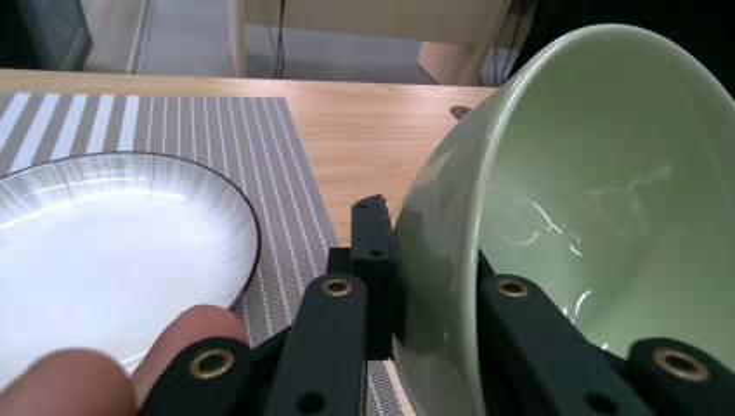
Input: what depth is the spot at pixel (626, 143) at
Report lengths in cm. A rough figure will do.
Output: 14
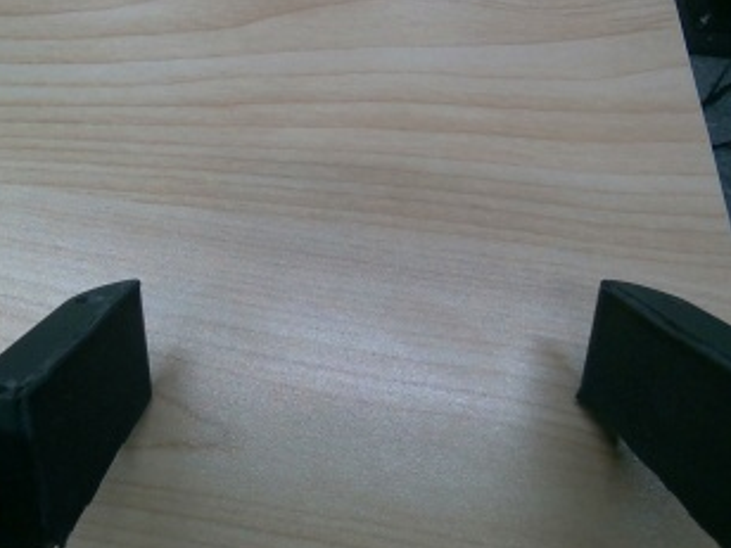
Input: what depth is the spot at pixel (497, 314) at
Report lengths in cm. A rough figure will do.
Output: 11
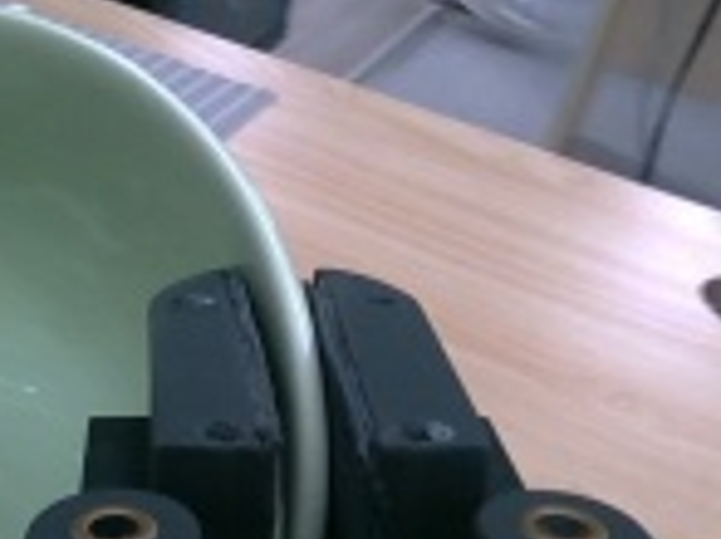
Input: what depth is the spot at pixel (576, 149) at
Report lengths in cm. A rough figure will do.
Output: 179
